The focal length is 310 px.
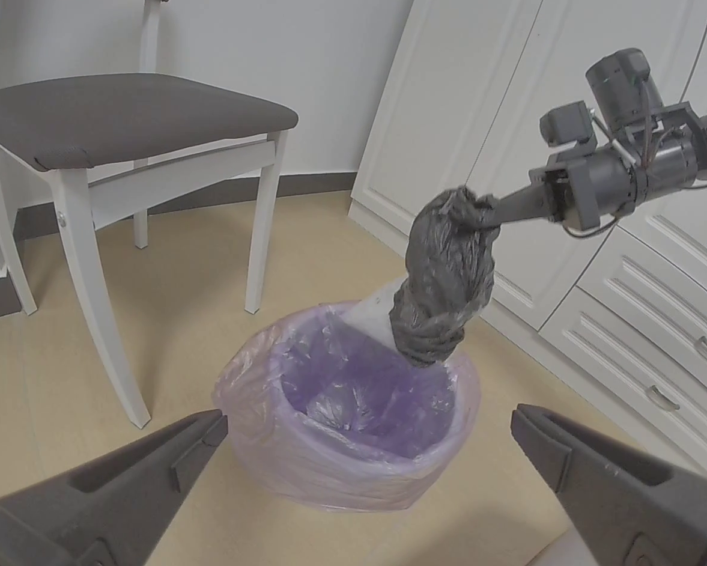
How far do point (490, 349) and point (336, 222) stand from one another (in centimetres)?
68.9

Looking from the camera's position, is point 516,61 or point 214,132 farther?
point 516,61

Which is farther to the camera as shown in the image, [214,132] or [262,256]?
[262,256]

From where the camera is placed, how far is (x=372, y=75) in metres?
1.083

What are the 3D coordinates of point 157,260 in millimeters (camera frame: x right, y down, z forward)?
(-497, -51, 710)

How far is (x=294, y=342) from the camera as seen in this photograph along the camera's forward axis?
35.5cm

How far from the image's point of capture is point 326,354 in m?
0.413

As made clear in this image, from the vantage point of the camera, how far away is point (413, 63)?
0.810 metres

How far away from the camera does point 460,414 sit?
1.089ft

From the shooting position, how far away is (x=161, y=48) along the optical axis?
57.6 cm

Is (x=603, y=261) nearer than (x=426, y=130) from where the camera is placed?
Yes

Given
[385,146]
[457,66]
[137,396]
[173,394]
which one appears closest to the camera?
[137,396]

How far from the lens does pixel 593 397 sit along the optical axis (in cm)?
72.3

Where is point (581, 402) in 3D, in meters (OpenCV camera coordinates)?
(0.645, 0.353, 0.735)

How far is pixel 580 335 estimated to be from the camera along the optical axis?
0.714 meters

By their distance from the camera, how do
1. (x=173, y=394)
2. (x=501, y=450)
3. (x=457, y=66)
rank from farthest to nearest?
(x=457, y=66) > (x=501, y=450) > (x=173, y=394)

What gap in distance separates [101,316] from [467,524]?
1.998 ft

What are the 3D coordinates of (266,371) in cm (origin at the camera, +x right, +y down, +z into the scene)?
(-9.0, 9.1, 31.1)

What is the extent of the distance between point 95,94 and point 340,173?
111.4 centimetres

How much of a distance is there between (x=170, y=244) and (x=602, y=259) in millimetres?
1114

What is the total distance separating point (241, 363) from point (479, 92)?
2.791ft

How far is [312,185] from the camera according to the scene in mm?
1253

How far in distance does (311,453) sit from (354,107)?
1.223m
